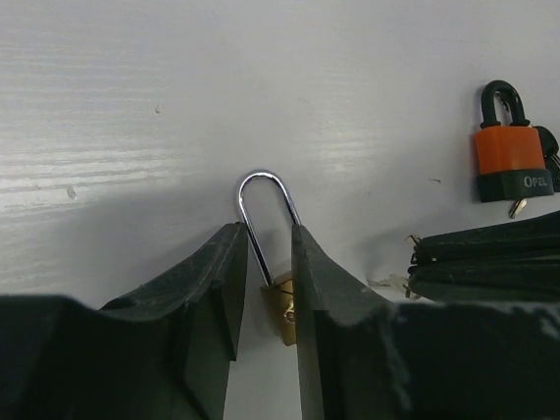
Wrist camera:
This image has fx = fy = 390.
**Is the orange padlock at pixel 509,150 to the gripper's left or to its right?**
right

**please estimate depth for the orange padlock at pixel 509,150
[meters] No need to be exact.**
0.21m

